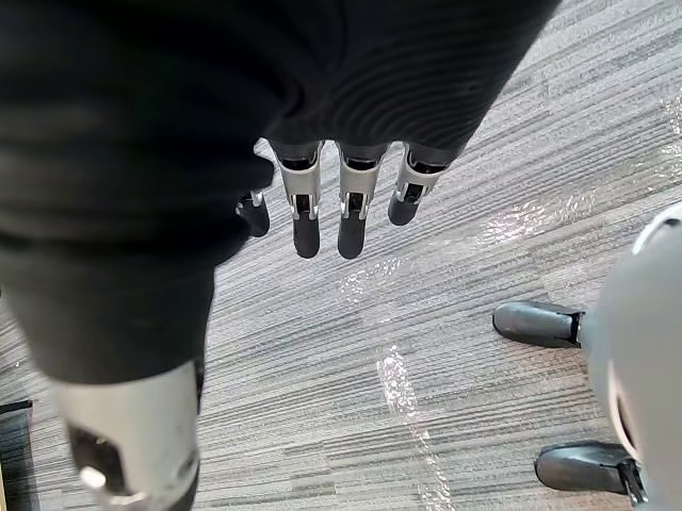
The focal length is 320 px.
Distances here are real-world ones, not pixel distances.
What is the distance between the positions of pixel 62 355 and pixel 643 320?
0.879ft

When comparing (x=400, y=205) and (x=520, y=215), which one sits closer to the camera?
(x=400, y=205)

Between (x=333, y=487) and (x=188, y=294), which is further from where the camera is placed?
(x=333, y=487)

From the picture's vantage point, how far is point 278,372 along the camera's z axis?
0.686 meters

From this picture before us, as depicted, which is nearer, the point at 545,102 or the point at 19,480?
the point at 545,102

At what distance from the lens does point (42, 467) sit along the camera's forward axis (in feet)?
3.138

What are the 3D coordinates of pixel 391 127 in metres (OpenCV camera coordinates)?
(0.013, -0.030, 0.069)

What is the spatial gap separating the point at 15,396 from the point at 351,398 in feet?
3.813

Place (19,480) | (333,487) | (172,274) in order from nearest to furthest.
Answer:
(172,274)
(333,487)
(19,480)

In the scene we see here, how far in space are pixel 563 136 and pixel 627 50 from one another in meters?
0.154

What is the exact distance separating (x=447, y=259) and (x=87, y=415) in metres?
0.557

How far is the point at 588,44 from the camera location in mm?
494

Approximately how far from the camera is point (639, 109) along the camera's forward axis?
459 millimetres

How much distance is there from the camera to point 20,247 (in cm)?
3.9

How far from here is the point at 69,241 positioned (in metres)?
0.040

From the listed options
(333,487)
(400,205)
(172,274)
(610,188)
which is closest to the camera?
(172,274)

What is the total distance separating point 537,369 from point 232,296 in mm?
614

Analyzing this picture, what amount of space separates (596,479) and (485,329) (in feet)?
0.778

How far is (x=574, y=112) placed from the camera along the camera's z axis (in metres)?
0.494

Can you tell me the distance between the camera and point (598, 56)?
1.598 ft

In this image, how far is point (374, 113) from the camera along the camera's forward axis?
0.063m

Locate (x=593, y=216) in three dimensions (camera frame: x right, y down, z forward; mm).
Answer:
(383, -74, 472)

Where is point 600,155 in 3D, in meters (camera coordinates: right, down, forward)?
(0.397, -0.165, 0.474)
